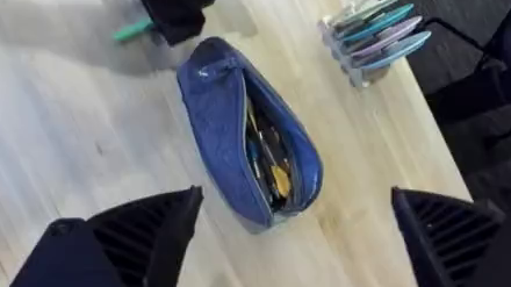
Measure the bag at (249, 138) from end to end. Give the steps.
Actual size: about 22.9 cm
Endpoints: (196, 49), (294, 214)
Size in the image = sqrt((294 - 196)^2 + (214 - 49)^2) = 192 px
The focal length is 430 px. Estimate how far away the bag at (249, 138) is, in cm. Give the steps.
Depth = focal length * actual size / size in the image = 430 * 22.9 / 192 = 51.3 cm
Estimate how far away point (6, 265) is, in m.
0.400
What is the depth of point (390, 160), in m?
0.680
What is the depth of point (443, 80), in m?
2.169
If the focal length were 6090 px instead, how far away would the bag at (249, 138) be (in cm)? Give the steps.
Depth = focal length * actual size / size in the image = 6090 * 22.9 / 192 = 726.4 cm
